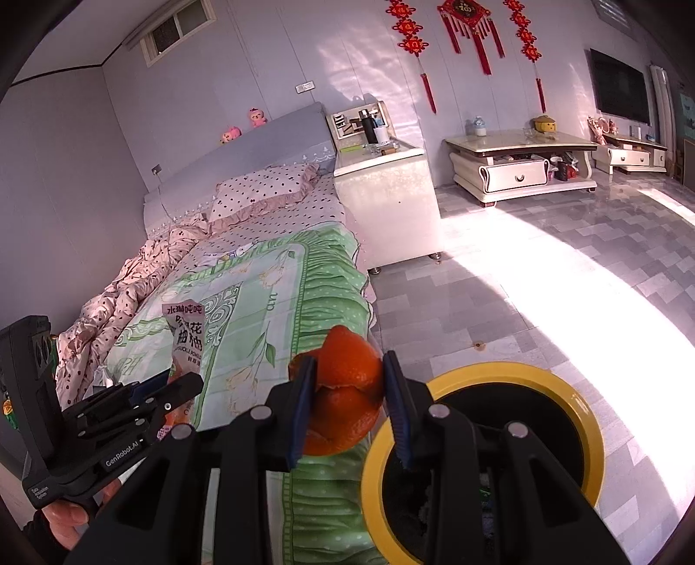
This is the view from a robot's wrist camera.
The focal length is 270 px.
Prompt: Determine the additional camera distance of the point at (x=471, y=207) over the point at (x=438, y=299). Measure in mm. No need to be exact. Digits only.
Response: 597

Prompt: what's the gap in depth from the point at (x=462, y=391) to the point at (x=339, y=289)
Measure in mm. No need to be exact. Digits only.
Response: 290

Prompt: Calculate the distance from the point at (x=238, y=171) to the point at (x=471, y=207). Measure in mm. No need to be exact. Digits only.
Response: 1832

Prompt: The point at (x=355, y=257) and the point at (x=506, y=457): which is further from the camera?
Response: point at (x=355, y=257)

Prompt: Using depth, how far is the point at (x=506, y=457) from the point at (x=438, y=299) in mm? No need to be exact. Digits only.
Response: 1192

Prompt: How far away from the viewer does the point at (x=238, y=171) sit in mm? No need to be exact. Digits only.
Response: 1844

